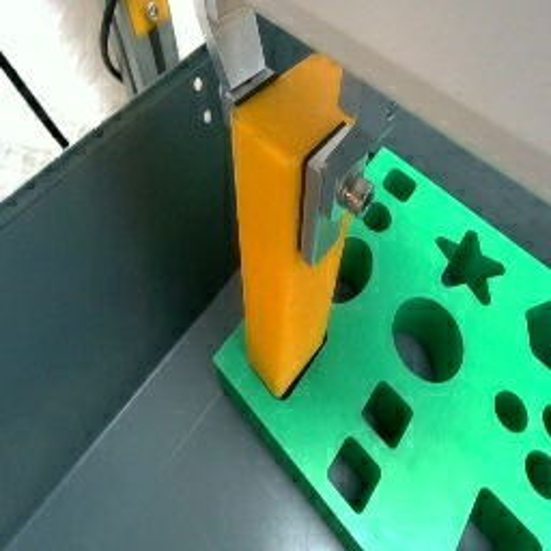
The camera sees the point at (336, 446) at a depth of 22 centimetres.
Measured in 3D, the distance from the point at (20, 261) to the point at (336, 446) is 21 centimetres.
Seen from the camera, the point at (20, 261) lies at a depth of 19 centimetres.
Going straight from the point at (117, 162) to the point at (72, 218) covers 4 centimetres.
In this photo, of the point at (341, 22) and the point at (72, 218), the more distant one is the point at (72, 218).
